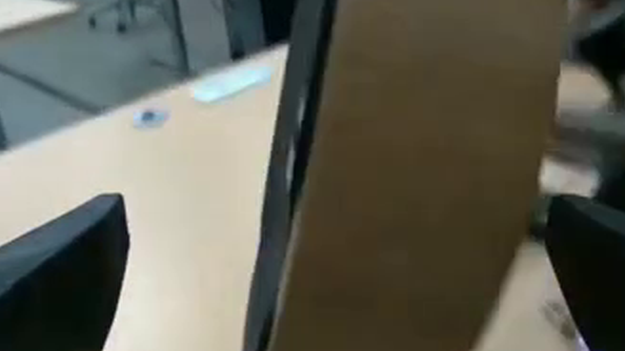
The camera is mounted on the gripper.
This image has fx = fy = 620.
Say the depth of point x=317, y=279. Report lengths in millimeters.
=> 86 mm.
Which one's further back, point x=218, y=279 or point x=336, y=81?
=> Point x=218, y=279.
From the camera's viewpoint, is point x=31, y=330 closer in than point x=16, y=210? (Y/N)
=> Y.
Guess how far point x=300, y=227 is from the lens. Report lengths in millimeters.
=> 82 mm.
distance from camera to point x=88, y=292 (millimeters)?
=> 88 mm.
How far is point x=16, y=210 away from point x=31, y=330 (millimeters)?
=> 926 mm.
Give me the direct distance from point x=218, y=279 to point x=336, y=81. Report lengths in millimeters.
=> 684 mm.
